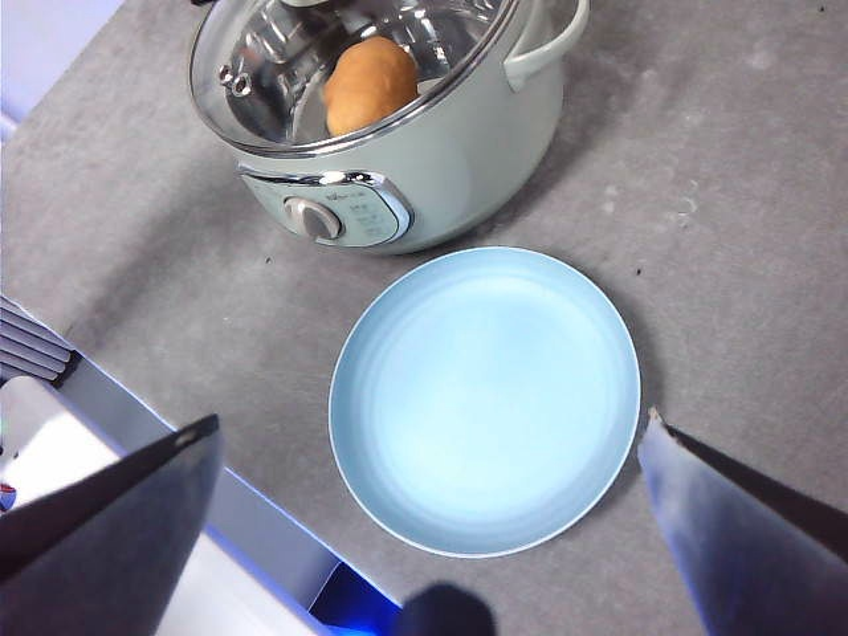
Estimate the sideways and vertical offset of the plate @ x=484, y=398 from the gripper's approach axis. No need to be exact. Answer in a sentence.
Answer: To center the plate @ x=484, y=398 on the tool axis, the gripper moves 3 cm to the right and 12 cm down.
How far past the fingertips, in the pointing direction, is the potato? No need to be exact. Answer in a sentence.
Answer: To be level with the potato, the gripper must still advance 31 cm.
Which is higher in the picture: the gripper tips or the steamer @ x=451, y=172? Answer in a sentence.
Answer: The steamer @ x=451, y=172 is higher in the picture.
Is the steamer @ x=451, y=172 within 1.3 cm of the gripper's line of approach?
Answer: no
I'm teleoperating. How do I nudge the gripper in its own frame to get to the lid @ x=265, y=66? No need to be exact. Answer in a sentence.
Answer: Using the gripper's own axes, the move from the fingertips to the lid @ x=265, y=66 is 12 cm to the left, 8 cm up and 35 cm forward.
